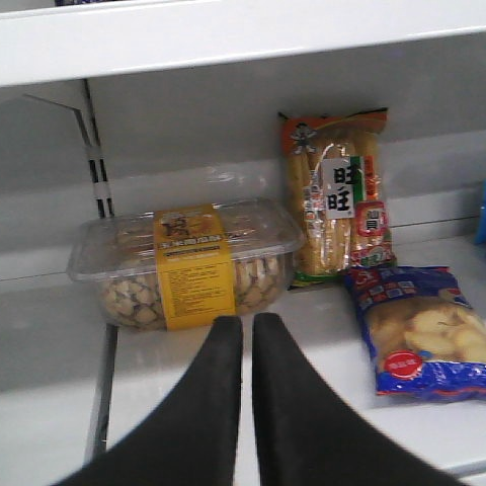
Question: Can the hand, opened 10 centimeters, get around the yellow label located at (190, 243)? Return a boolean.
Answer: True

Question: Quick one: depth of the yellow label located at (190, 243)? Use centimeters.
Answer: Estimated at 50.7 centimeters.

